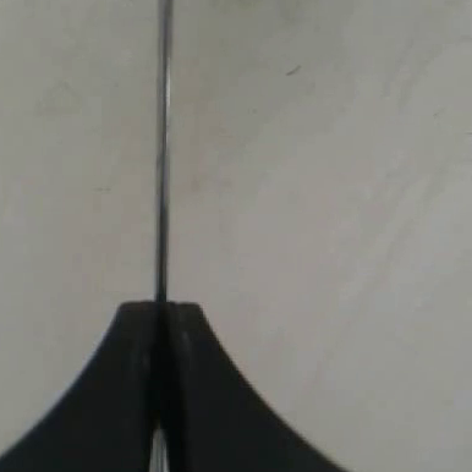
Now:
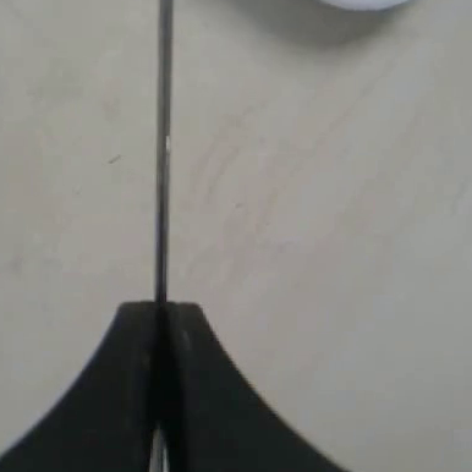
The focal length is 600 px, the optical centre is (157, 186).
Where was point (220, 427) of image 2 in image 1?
on the gripper
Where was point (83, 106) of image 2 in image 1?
[256, 22]
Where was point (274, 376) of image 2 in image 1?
out of view
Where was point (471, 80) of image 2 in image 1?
out of view
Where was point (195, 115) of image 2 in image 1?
[380, 21]
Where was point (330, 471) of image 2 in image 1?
on the gripper
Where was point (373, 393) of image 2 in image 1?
out of view
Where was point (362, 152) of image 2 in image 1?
out of view
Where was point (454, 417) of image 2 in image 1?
out of view
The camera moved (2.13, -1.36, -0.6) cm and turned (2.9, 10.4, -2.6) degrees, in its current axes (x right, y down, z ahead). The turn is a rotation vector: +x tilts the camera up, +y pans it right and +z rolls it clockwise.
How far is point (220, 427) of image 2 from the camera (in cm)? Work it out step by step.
In image 1: it moves with the camera, so can't triangulate
Estimated depth ≈ 7.4 cm
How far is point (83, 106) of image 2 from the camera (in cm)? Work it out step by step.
In image 1: (256, 22)
Lens distortion: small
Corrected for the turn = (256, 22) rotated by (-2.9, -10.4, 2.6) degrees = (152, 58)
Shift in x = 152 - 83 = 69 px
Pixels from centre = 152 - 157 = -5 px
Depth = (focal length * move right - pixels from centre * move ahead) / shift = (600 * 2.13 - (-5) * (-0.6)) / 69 = (1278 - 3) / 69 = 1275 / 69 = 18.5 cm
